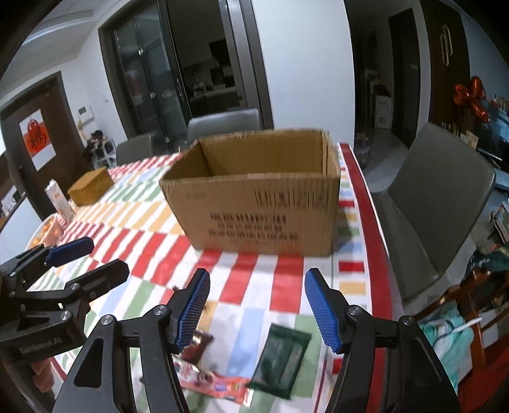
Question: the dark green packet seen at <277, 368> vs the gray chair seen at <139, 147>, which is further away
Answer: the gray chair

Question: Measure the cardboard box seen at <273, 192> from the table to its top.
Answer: 148 mm

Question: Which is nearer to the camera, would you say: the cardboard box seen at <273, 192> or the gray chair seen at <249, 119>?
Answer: the cardboard box

